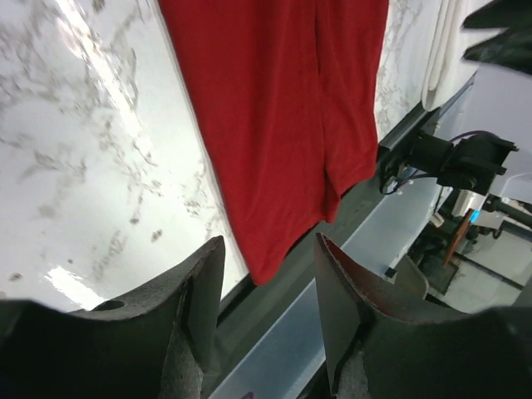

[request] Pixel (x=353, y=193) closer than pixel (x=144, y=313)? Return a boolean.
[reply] False
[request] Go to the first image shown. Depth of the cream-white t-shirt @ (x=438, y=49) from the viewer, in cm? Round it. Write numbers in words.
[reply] Forty-seven centimetres
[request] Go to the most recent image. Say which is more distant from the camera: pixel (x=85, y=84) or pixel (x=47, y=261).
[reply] Pixel (x=47, y=261)
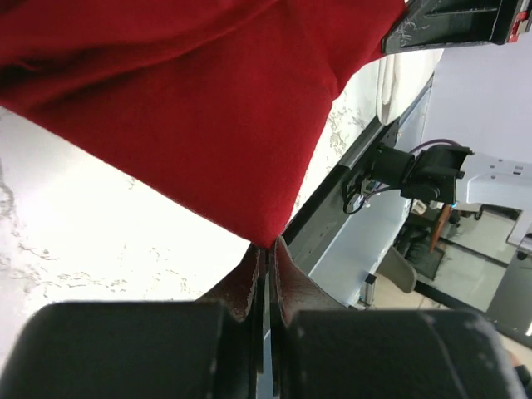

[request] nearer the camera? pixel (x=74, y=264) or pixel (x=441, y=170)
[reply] Pixel (x=74, y=264)
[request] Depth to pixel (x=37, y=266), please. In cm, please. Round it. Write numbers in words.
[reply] Eighteen centimetres
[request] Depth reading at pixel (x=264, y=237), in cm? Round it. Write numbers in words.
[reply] Fourteen centimetres
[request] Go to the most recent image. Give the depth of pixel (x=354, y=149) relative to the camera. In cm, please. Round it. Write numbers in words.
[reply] Fifty centimetres
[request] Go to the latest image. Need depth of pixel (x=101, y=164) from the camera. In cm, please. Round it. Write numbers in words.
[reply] Nineteen centimetres
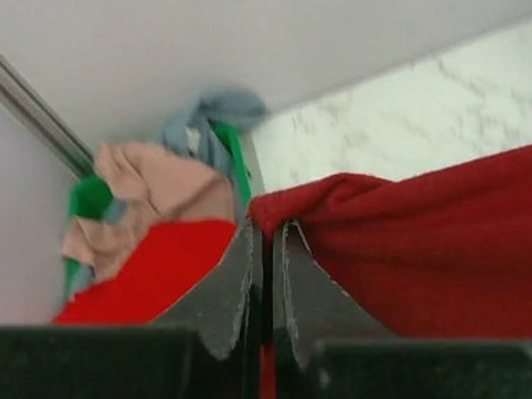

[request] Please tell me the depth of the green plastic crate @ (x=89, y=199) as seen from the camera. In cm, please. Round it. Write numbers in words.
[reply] Seventy-four centimetres
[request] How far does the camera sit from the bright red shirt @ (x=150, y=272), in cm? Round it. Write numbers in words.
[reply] Fifty-seven centimetres
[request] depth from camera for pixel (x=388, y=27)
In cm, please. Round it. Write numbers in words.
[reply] Seventy centimetres
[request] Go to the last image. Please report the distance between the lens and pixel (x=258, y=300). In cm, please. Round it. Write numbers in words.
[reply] Nine centimetres
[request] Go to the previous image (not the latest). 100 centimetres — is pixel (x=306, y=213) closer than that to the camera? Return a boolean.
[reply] True
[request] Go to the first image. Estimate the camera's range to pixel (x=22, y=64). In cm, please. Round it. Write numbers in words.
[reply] Fourteen centimetres
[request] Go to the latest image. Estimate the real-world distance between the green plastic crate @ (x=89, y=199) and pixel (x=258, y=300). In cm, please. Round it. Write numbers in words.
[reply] Sixty-eight centimetres
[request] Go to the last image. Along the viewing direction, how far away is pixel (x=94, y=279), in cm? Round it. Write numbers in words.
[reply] Sixty-seven centimetres
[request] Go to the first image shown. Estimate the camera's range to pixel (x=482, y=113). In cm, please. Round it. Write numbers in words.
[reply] Seventy-six centimetres
